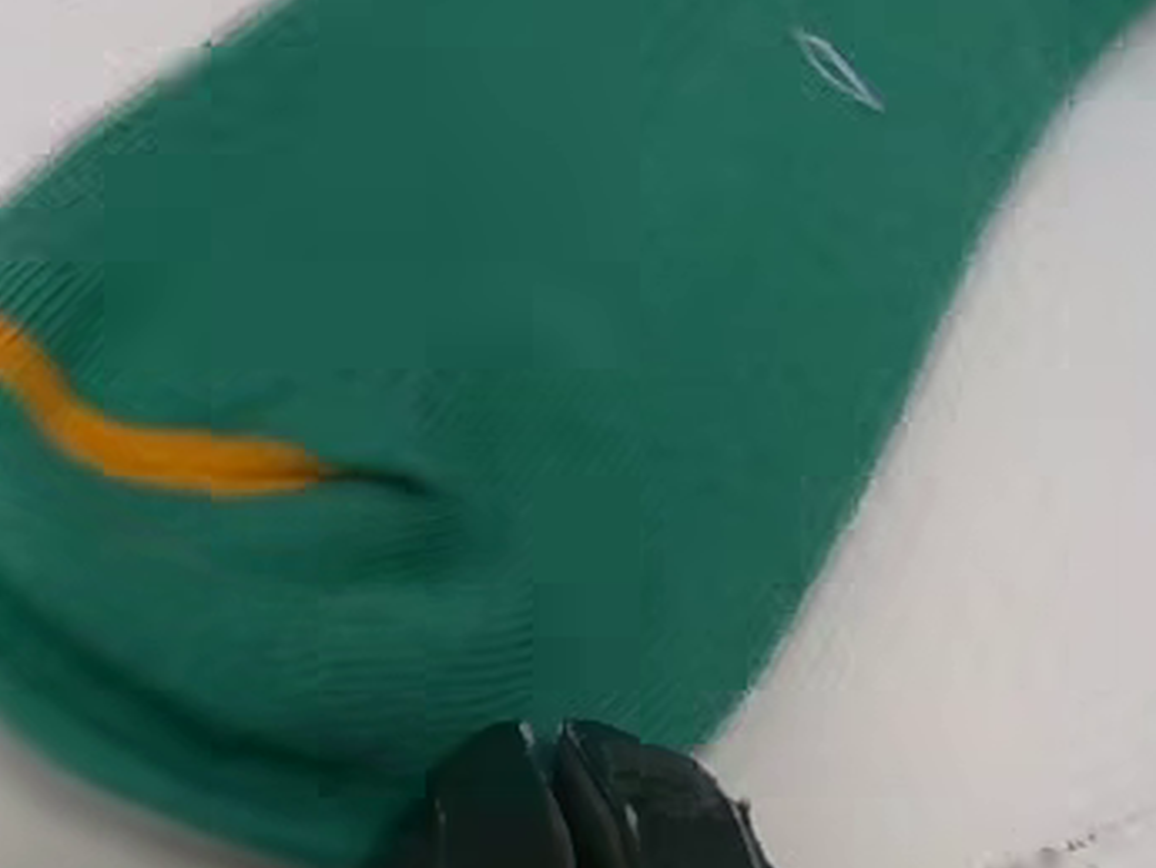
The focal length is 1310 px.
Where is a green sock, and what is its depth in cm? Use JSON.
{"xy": [430, 383], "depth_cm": 10.4}
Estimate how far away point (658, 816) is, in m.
0.073
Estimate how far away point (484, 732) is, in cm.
8.1
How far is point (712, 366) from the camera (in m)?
0.115
